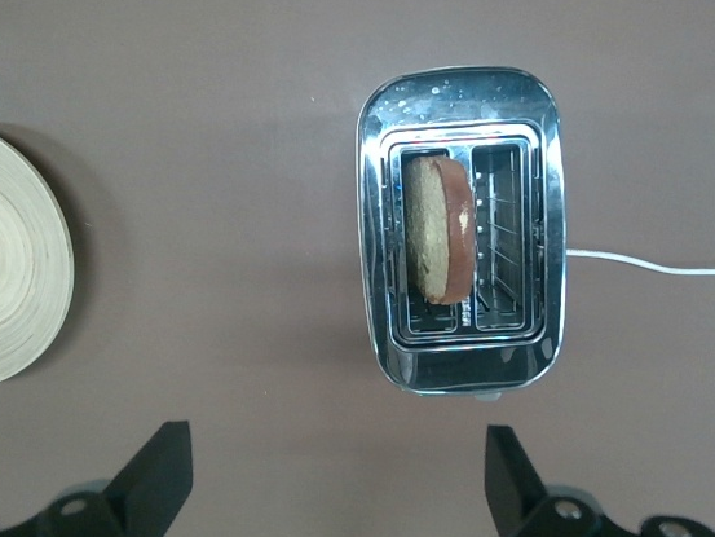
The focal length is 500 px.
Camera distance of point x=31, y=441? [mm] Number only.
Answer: 632
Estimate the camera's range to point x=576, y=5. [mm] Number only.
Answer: 504
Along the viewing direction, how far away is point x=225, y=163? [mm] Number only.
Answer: 556
